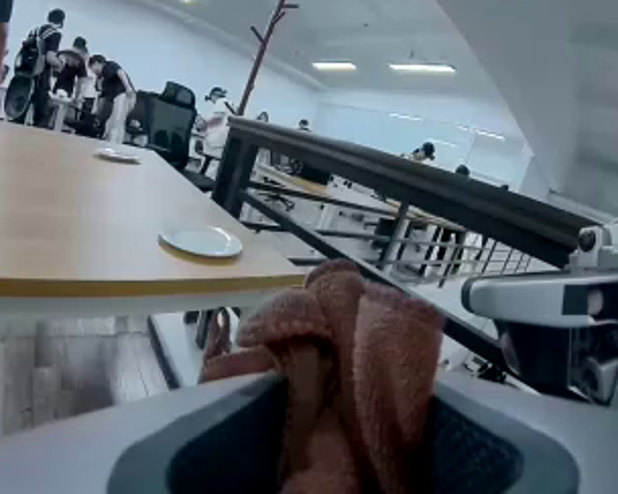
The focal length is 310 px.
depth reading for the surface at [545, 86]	2.03 m
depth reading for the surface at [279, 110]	5.27 m
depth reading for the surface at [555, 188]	5.03 m
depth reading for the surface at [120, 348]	1.19 m
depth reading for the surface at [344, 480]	0.09 m
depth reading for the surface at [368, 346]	0.10 m
